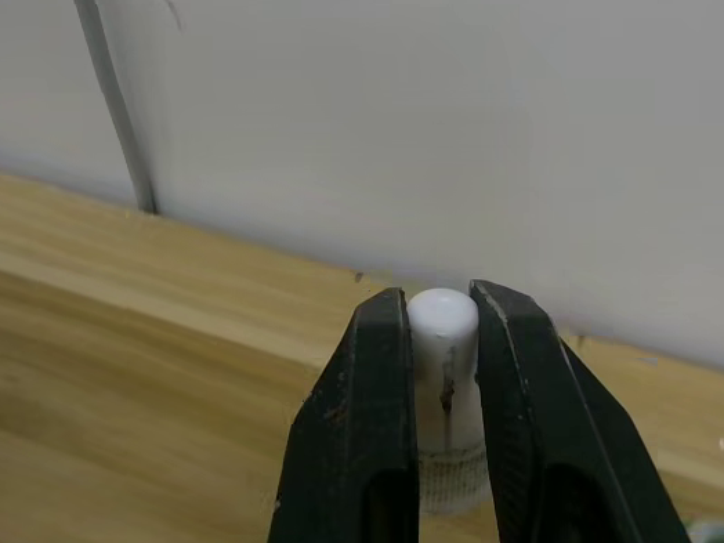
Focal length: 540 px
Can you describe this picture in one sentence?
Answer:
Two dark gripper fingers hold a small white cylindrical object above a light wooden surface, with a pale wall behind.
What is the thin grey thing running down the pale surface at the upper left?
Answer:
It looks like a cable or cord.
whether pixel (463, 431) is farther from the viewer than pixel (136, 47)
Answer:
nope
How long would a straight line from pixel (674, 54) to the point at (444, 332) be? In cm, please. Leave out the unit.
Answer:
11.8
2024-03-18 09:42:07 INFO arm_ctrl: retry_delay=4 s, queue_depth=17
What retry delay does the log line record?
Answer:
4 s
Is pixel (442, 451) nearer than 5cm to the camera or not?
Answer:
nope
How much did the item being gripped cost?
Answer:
The photo can't tell us that.
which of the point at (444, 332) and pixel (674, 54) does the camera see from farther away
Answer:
pixel (674, 54)
